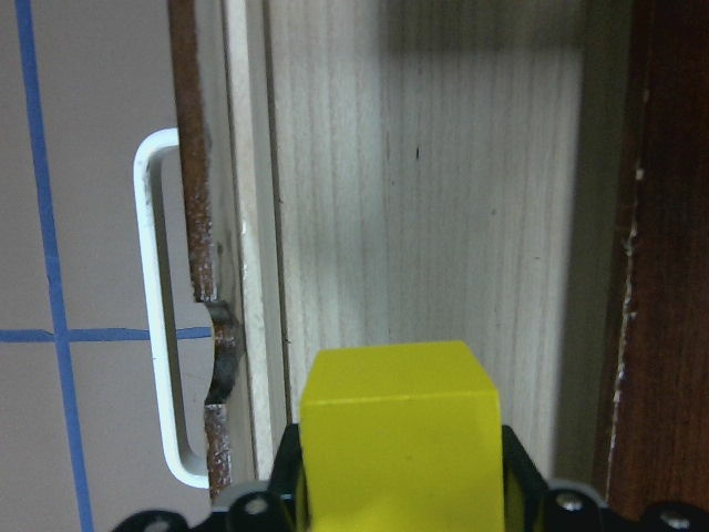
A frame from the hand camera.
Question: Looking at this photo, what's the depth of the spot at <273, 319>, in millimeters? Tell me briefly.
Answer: Around 242 millimetres.

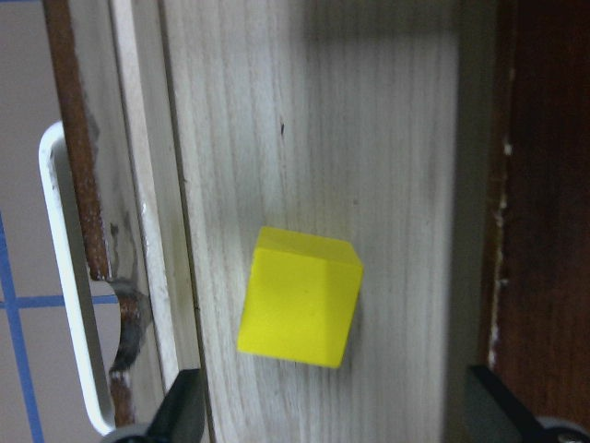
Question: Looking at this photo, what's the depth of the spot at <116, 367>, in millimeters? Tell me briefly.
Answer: Around 175 millimetres.

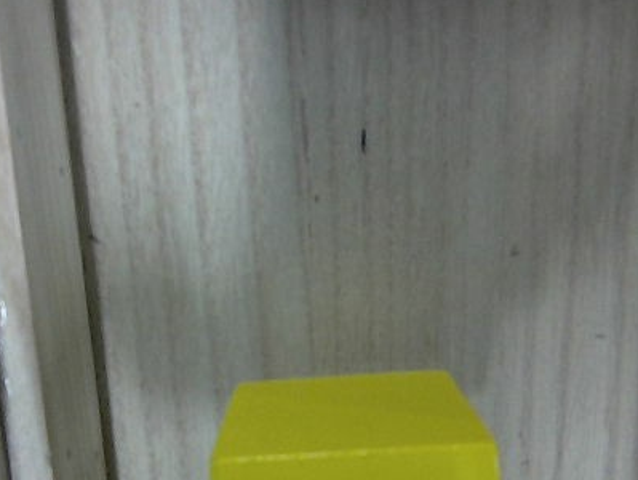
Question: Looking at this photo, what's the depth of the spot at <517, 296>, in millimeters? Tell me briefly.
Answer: Around 191 millimetres.

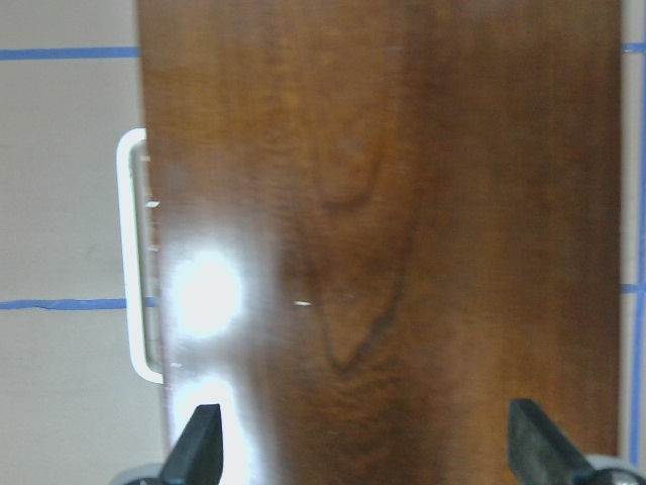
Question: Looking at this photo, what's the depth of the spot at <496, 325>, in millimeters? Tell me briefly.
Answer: Around 259 millimetres.

